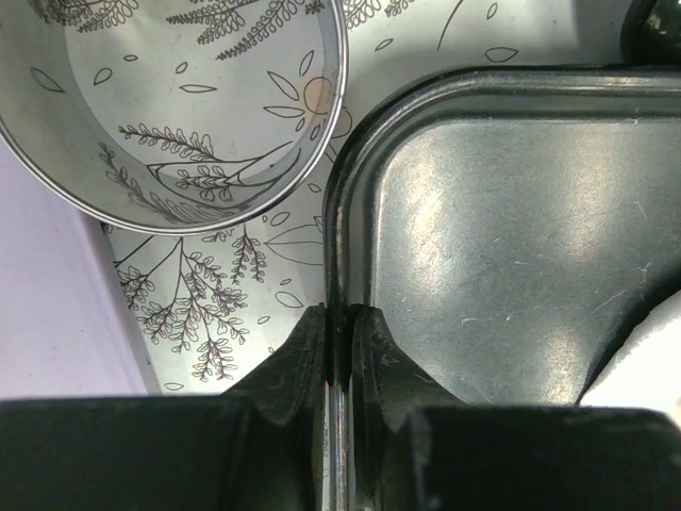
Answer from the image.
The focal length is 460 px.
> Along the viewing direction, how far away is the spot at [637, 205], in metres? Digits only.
0.149
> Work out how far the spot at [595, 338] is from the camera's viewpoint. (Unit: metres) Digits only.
0.168
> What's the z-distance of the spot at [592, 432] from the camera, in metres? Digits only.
0.031
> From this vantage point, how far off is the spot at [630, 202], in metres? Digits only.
0.148
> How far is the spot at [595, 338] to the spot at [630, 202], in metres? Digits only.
0.052
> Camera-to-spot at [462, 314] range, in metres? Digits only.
0.160
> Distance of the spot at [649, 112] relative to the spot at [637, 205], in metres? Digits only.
0.031
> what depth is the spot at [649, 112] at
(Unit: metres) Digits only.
0.135
